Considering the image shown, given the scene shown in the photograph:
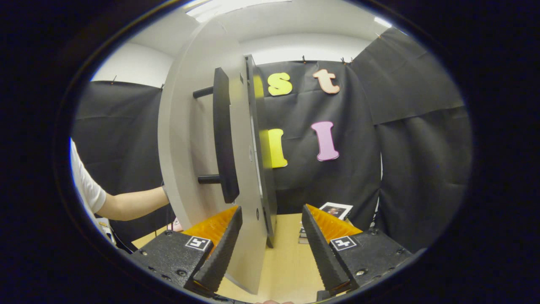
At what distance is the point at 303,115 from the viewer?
913 millimetres

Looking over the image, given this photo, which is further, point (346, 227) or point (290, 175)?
point (290, 175)

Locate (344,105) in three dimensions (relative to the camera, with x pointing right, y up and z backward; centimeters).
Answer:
(54.6, 41.8, -83.5)

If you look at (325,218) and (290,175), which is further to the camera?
(290,175)

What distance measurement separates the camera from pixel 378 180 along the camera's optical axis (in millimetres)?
784

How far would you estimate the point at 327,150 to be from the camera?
87.4 centimetres

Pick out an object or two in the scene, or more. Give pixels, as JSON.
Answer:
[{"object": "pale grey cabinet door", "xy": [249, 237]}, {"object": "black bar handle", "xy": [222, 139]}]

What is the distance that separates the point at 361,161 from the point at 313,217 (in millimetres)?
943

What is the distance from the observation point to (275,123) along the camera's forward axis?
3.117ft

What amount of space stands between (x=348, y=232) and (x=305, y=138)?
0.875m

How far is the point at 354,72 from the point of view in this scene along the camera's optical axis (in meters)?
0.792

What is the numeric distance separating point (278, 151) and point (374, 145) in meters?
0.731

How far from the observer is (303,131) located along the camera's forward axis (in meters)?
0.913

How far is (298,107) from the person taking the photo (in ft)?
3.020

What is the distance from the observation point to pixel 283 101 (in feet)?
3.091

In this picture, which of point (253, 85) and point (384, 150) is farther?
point (384, 150)

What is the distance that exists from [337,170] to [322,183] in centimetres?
14.9

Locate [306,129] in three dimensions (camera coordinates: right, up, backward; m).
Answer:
(0.244, 0.204, -0.909)
